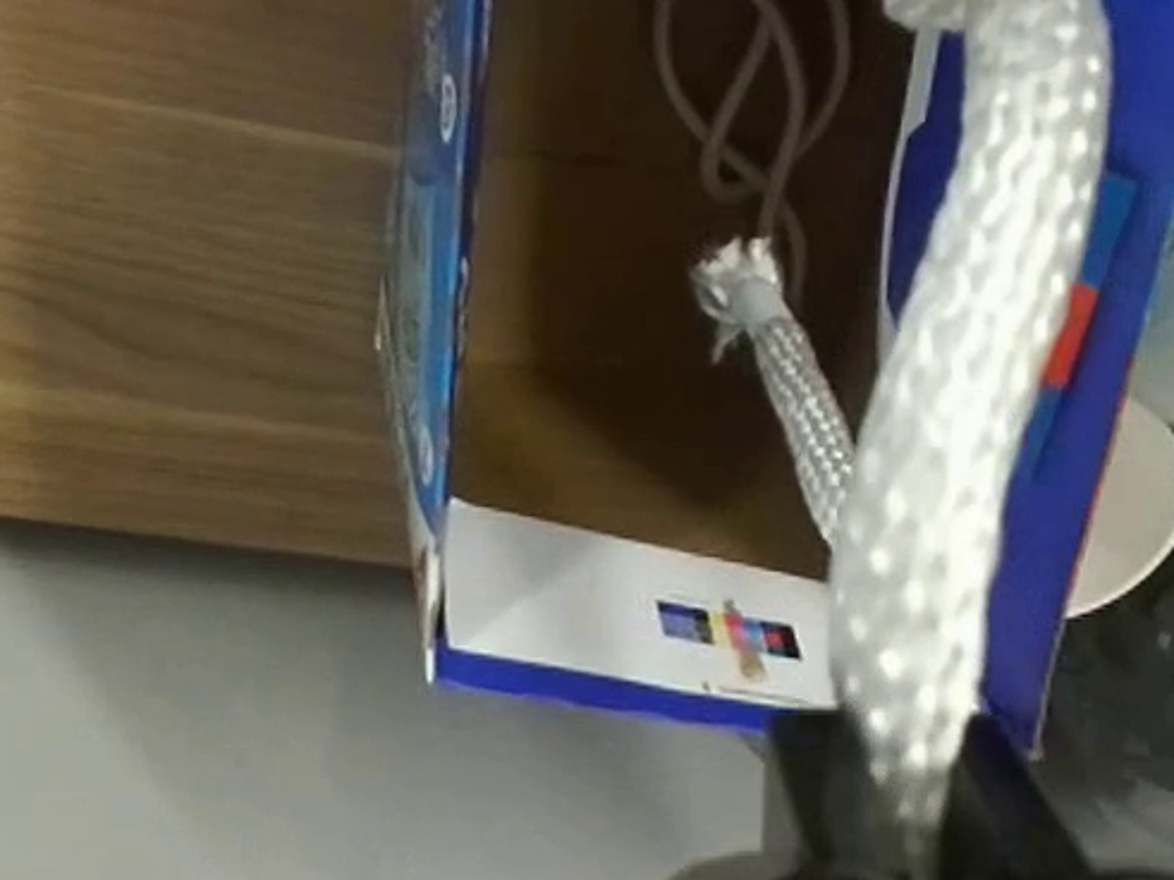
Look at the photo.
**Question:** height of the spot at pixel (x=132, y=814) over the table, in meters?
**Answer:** 0.130

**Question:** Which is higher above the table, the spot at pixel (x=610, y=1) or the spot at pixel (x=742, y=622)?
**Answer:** spot at pixel (x=742, y=622)

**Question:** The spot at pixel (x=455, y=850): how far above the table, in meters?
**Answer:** 0.130

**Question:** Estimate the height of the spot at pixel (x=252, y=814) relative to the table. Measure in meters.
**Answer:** 0.124

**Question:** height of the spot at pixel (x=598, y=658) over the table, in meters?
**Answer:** 0.217

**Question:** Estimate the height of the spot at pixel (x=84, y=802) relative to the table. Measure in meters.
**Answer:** 0.128

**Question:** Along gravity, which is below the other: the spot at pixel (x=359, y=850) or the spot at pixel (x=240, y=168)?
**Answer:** spot at pixel (x=240, y=168)

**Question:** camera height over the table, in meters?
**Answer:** 0.589

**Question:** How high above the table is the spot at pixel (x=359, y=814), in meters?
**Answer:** 0.117

